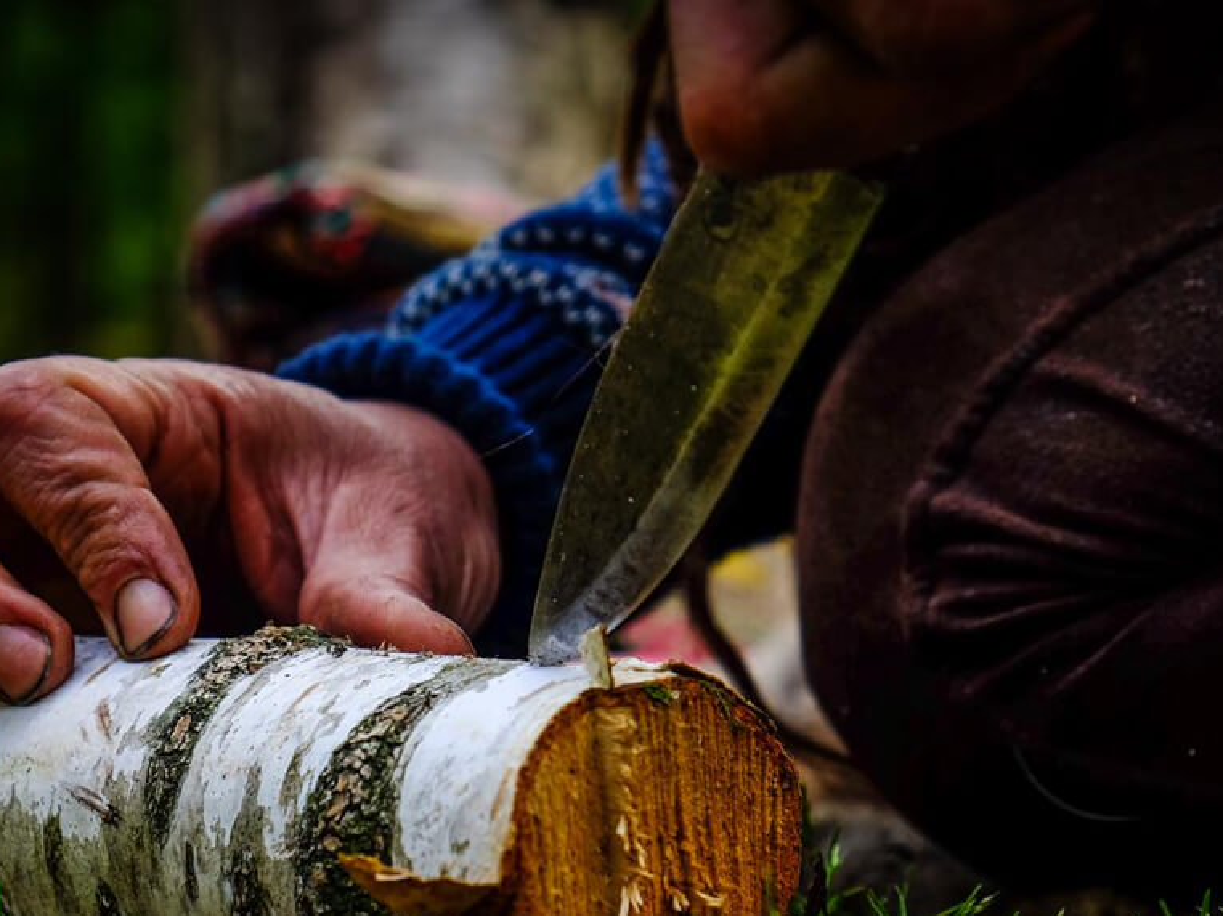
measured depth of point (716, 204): 34.7 cm.
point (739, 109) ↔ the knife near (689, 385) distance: 5.1 cm.
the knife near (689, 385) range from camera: 34.2 cm.
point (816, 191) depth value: 34.8 cm.
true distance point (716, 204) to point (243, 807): 14.4 cm.
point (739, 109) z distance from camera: 33.2 cm.
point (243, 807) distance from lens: 31.1 cm.
